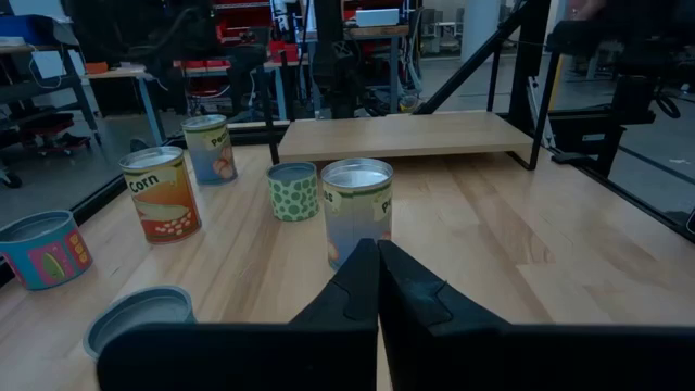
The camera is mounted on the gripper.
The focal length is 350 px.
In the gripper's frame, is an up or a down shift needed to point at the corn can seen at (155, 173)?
down
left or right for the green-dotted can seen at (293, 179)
left
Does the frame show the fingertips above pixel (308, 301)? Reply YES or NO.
YES
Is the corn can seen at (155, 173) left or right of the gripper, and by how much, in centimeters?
left by 22.8 centimeters
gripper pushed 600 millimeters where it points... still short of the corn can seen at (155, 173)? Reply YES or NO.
NO
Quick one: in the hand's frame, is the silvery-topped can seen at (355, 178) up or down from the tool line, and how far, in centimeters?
down by 3.2 centimeters
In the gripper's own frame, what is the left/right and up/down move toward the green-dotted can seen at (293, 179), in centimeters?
left by 8.2 centimeters and down by 7.3 centimeters
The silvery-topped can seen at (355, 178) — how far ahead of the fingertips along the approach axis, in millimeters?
197 millimeters
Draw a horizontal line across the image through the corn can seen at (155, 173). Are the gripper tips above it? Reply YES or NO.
NO
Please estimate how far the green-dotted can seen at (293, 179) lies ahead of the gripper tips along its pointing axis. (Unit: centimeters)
32.8 centimeters
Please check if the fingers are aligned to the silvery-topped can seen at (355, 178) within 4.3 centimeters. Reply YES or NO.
YES
